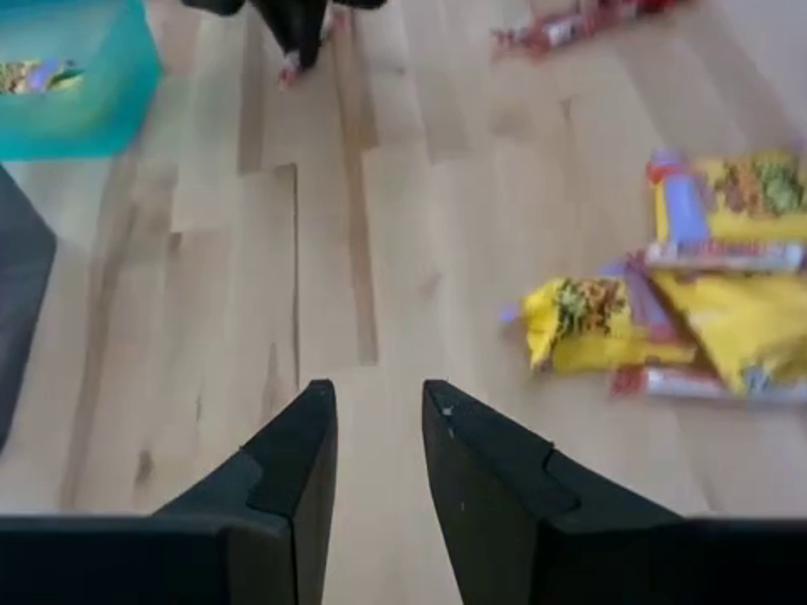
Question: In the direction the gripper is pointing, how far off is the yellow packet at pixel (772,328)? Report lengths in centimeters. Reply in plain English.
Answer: Around 12.1 centimetres forward.

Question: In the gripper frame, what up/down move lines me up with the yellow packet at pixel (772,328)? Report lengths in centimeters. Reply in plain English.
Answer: Go 3.3 centimetres down.

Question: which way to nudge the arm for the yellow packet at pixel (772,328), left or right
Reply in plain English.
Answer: Should be right.

